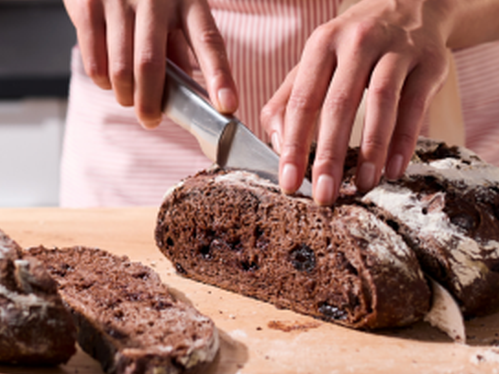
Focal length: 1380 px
The knife is at a depth of twenty-eight inches.
From the viewpoint of this photo, the pink striped apron is thirty-three inches away.
Measured from the camera, the spot at (331, 61) is twenty-seven inches away.
Looking at the spot at (288, 323) and the spot at (98, 156), the one further back is the spot at (98, 156).
The distance from the camera to the chocolate bread loaf at pixel (362, 241) is twenty-six inches.
Between the pink striped apron at pixel (266, 65) and the chocolate bread loaf at pixel (362, 241), the distance is eight inches.
